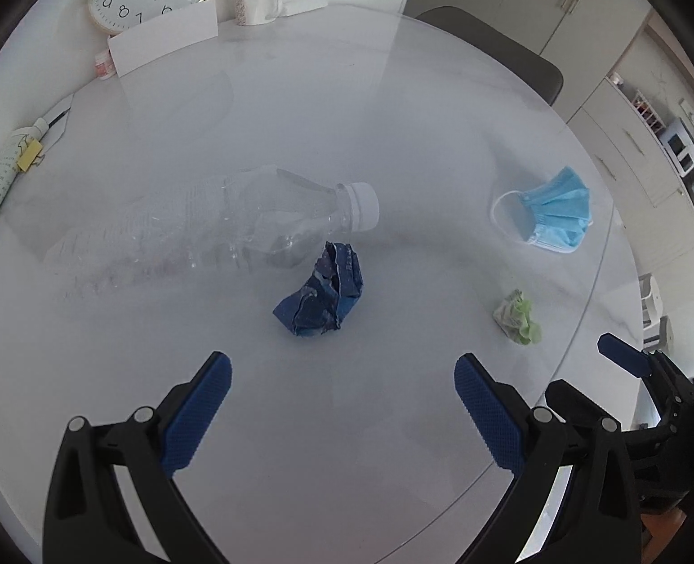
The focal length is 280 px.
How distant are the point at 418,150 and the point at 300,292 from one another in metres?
0.19

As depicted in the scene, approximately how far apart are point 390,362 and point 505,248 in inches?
6.09

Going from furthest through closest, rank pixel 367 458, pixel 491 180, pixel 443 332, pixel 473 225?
pixel 491 180 → pixel 473 225 → pixel 443 332 → pixel 367 458

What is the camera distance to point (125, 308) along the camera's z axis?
15.2 centimetres

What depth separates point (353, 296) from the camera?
15.5 centimetres

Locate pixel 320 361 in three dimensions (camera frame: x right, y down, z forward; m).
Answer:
(-0.017, 0.049, 0.168)

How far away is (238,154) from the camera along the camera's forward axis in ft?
0.69

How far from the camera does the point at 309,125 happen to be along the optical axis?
236 mm

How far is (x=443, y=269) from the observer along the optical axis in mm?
206

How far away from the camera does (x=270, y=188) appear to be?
0.473ft

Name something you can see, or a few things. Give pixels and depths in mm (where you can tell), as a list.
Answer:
- round white table [392, 124]: 257 mm
- crumpled dark blue wrapper [322, 295]: 157 mm
- empty clear plastic bottle [203, 233]

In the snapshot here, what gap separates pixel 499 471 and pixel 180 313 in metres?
0.27

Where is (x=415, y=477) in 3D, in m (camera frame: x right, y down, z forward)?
(0.047, 0.133, 0.150)

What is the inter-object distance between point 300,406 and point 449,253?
0.16m

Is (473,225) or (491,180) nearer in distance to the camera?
(473,225)

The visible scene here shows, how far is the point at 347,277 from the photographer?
15.5 cm

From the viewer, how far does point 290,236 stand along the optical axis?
0.480 feet

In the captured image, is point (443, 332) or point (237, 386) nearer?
point (237, 386)
